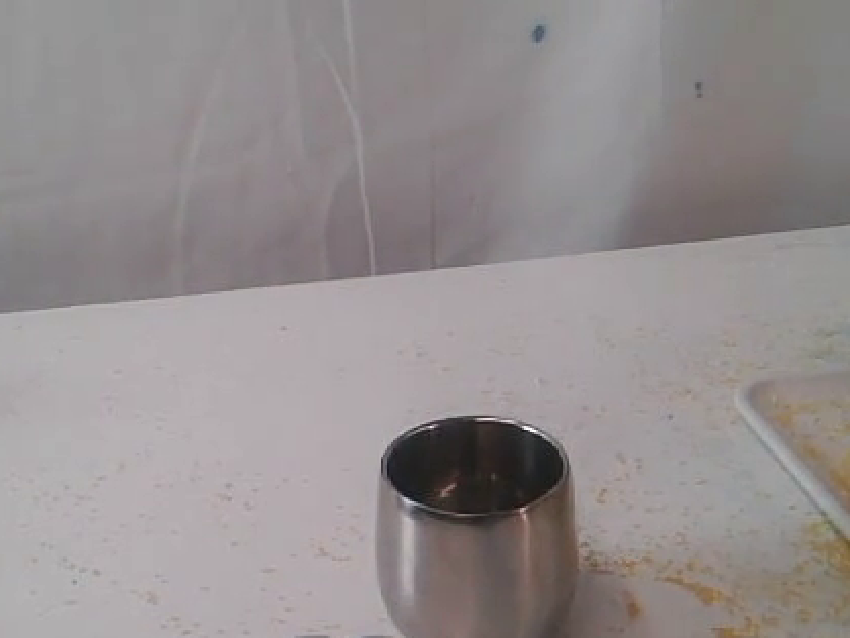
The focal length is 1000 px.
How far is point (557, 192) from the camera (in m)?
0.769
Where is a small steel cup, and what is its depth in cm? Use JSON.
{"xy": [475, 490], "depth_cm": 39.1}
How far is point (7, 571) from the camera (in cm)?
44.5
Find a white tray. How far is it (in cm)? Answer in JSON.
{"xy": [802, 416], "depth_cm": 51.3}
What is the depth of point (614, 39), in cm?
71.2
